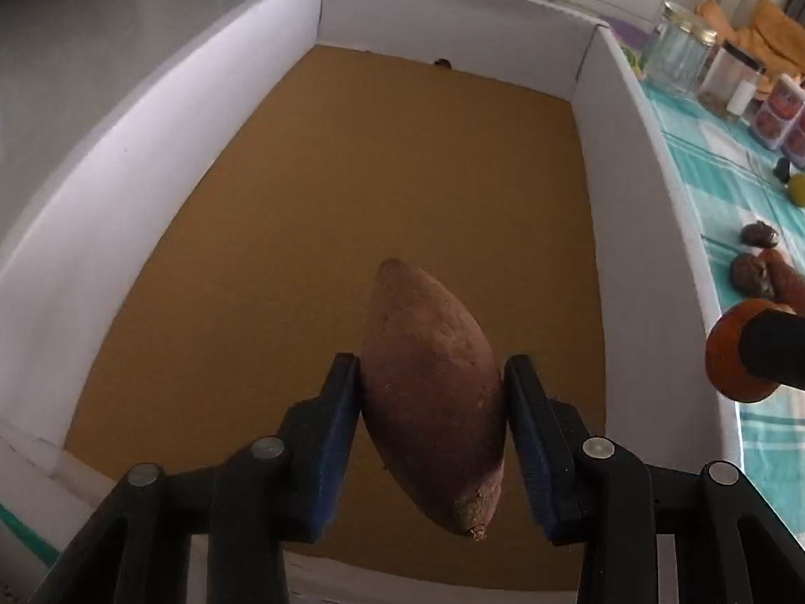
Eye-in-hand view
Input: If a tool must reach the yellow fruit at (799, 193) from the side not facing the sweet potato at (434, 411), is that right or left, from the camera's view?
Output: right
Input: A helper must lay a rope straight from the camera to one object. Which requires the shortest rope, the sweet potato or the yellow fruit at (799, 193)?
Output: the sweet potato
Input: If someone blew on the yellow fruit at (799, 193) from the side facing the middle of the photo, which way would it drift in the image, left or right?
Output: right
